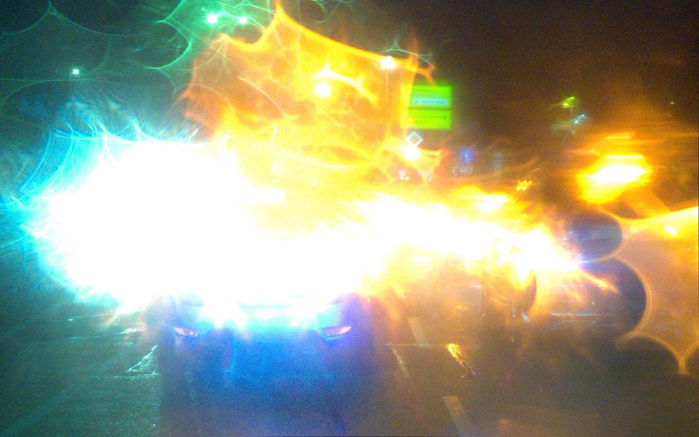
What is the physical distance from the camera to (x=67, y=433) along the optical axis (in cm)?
779

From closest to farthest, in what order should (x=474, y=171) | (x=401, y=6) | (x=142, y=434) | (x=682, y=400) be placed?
(x=142, y=434), (x=682, y=400), (x=474, y=171), (x=401, y=6)

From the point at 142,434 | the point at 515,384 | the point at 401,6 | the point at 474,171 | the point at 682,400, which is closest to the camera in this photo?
the point at 142,434

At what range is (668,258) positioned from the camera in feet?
35.0

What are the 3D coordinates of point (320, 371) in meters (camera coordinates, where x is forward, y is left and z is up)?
(9.56, 0.20, -1.20)

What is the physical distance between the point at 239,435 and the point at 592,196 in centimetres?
432

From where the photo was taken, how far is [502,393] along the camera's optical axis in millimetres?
9518

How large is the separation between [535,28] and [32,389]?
47.3 m

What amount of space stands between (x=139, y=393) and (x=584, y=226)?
4.04 m

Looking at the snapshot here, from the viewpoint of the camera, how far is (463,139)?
55547 millimetres

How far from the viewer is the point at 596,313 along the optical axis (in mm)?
10718

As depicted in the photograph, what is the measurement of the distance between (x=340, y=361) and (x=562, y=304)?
229cm

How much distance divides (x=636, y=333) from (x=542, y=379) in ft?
3.08

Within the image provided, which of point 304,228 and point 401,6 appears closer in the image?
point 304,228

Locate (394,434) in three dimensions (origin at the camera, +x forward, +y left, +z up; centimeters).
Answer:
(778, -30, -137)

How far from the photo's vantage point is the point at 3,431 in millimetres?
7748

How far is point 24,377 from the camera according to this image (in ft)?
34.0

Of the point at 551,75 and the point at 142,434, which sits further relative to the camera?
the point at 551,75

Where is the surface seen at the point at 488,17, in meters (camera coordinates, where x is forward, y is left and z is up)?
(54.84, -6.22, 8.60)

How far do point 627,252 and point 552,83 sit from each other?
45.1 metres

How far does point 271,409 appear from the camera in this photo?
30.8 ft

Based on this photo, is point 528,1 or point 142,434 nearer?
point 142,434

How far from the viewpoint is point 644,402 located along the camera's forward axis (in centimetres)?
882
